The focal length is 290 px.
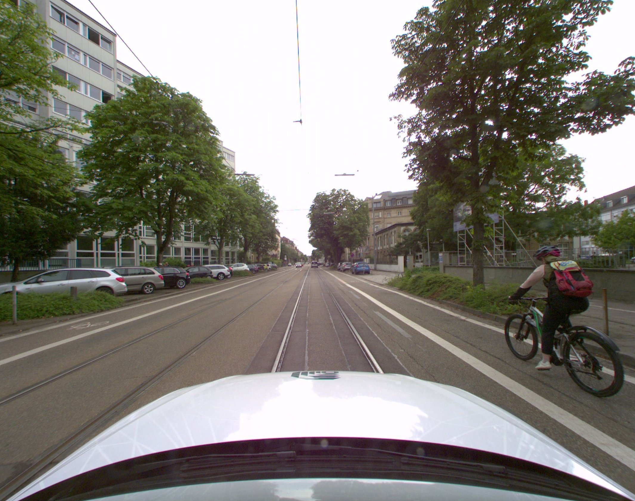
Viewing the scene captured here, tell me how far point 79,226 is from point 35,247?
7.14 ft

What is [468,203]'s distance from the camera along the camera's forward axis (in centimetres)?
939

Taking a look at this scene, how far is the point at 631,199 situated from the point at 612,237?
101 feet

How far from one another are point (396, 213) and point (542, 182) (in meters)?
52.0

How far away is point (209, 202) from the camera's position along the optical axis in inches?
785

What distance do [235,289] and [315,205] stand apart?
137 ft

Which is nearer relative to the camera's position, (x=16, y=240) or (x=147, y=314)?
(x=147, y=314)

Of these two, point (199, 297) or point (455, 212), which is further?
point (455, 212)

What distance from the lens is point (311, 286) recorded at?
57.8 feet

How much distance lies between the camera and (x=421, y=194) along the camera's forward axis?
12.1m

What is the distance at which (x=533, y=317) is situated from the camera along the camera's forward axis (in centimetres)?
421

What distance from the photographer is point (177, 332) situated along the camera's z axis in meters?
6.48

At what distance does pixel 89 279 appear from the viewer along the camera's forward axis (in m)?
11.7

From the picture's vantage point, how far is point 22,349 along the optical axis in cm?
536

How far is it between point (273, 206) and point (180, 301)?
38863 millimetres

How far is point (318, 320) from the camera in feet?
24.2

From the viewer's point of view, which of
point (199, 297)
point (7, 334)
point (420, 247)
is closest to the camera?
point (7, 334)

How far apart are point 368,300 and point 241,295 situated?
604 centimetres

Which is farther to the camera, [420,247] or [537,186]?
[420,247]

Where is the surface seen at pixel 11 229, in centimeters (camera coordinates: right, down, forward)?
(-1420, -97, 1322)

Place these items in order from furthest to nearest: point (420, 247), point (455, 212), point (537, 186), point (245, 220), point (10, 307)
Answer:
point (420, 247) > point (245, 220) > point (537, 186) > point (455, 212) > point (10, 307)

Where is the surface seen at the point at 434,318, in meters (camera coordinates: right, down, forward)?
(3.11, 1.79, 7.70)

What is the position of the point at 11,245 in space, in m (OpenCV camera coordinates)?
(-14.27, -0.24, 13.26)
